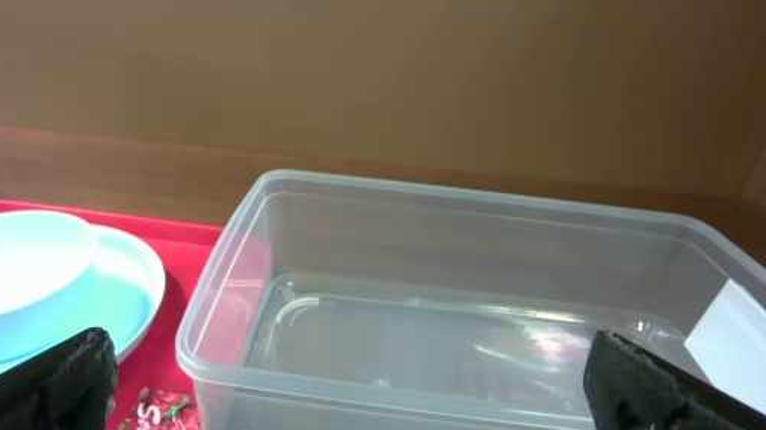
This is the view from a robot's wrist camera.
the small red printed snack wrapper at (162, 424) lateral offset from the fingertips: Left: 102 millimeters
end effector to the small red printed snack wrapper at (162, 424) axial: 109 millimeters
wrist image vertical delta from the tool axis to the small red printed snack wrapper at (162, 424): Down: 160 millimeters
